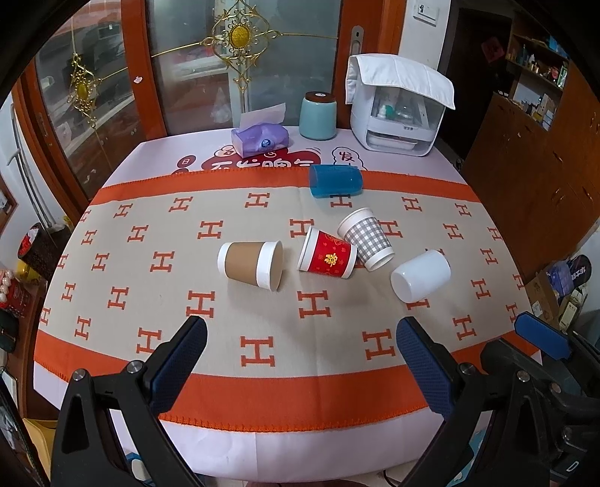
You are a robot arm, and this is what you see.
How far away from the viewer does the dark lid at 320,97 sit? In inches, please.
21.1 in
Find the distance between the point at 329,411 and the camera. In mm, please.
245 mm
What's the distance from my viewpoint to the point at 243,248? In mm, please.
315 mm
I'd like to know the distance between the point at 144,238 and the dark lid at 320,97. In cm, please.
56.8 cm
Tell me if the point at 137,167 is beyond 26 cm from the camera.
yes
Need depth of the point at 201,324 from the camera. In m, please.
0.103 m
